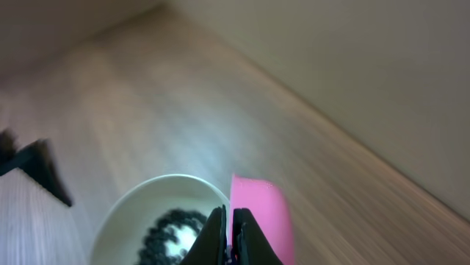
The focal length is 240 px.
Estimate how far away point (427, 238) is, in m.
0.31
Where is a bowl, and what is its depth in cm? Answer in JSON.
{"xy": [175, 191], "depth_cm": 32.6}
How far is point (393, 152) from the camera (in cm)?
36.0
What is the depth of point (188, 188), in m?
0.32
